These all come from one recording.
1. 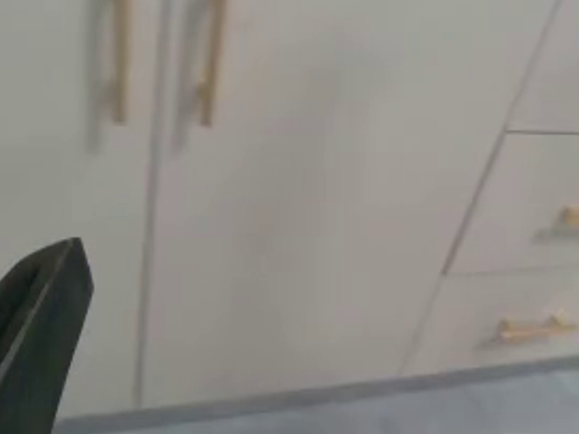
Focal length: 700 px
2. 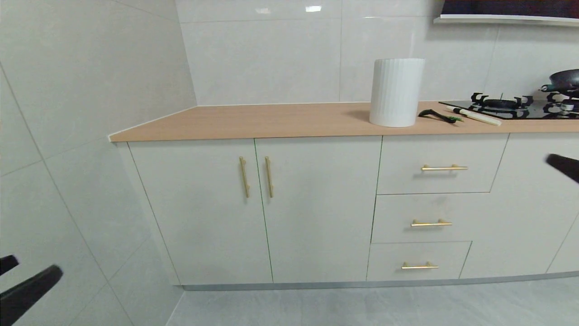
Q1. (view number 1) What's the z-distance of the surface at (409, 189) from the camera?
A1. Roughly 84 centimetres.

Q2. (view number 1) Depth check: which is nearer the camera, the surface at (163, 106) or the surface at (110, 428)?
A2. The surface at (163, 106).

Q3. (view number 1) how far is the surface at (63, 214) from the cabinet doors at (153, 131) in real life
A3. Roughly 13 centimetres.

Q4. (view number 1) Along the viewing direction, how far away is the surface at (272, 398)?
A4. Roughly 106 centimetres.

